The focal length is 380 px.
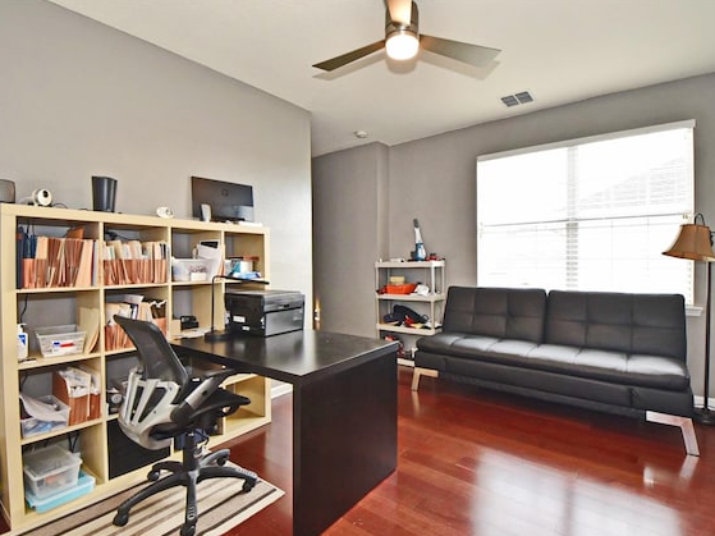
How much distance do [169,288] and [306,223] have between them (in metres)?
1.70

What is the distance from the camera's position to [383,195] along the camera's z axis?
4815mm

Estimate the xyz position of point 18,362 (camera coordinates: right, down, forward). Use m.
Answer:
(-1.56, 0.44, 1.83)

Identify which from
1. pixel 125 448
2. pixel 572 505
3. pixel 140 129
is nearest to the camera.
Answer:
pixel 572 505

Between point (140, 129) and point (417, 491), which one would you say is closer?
point (417, 491)

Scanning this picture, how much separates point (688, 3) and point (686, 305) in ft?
7.00

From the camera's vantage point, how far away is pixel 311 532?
1.65 meters

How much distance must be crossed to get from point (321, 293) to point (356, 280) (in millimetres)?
627

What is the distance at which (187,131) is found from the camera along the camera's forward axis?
2.85 m

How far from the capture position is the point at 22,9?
2140 millimetres

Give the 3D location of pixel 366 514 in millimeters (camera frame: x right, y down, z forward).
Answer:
(46, 1183, 1821)

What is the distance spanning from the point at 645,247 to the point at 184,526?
148 inches

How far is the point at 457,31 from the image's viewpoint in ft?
7.93

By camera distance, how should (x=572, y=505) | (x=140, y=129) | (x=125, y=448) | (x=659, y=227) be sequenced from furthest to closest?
(x=659, y=227) > (x=140, y=129) > (x=125, y=448) > (x=572, y=505)

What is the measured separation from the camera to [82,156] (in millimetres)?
2346

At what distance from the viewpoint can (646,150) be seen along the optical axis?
312cm

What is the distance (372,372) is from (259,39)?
2.26 metres

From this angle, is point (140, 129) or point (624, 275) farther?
point (624, 275)

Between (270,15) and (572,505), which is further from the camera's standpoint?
(270,15)

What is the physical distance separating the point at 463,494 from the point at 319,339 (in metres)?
1.11

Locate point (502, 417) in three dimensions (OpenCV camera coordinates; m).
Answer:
(1.12, 1.15, 2.88)

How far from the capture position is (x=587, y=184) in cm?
343

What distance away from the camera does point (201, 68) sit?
2.93m
